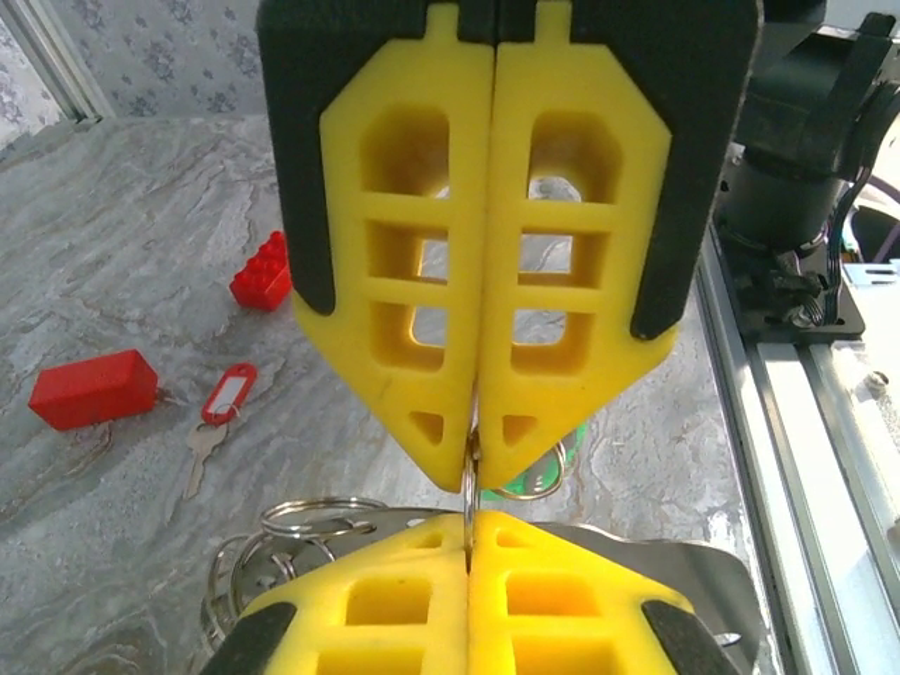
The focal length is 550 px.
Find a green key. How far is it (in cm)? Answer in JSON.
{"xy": [540, 483], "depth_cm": 28.7}
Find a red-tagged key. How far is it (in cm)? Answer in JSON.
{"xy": [227, 395], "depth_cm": 34.7}
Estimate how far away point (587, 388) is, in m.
0.075
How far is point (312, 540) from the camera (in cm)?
25.3
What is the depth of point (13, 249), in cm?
48.8
